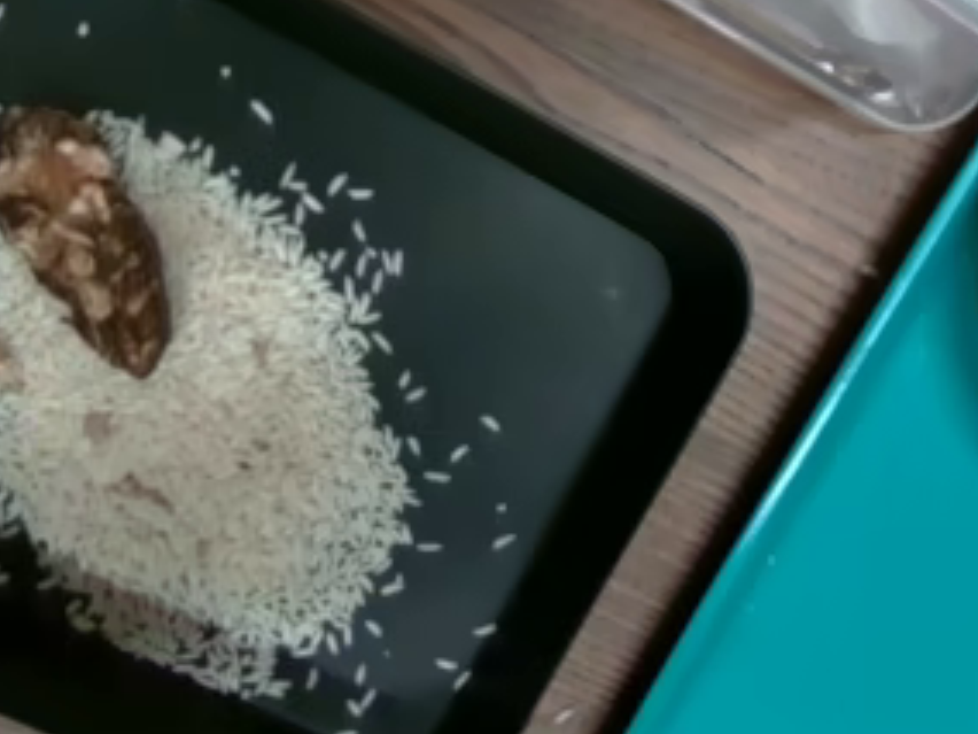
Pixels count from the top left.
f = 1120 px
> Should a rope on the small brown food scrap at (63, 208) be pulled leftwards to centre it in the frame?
no
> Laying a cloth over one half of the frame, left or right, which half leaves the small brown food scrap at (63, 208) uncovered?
right
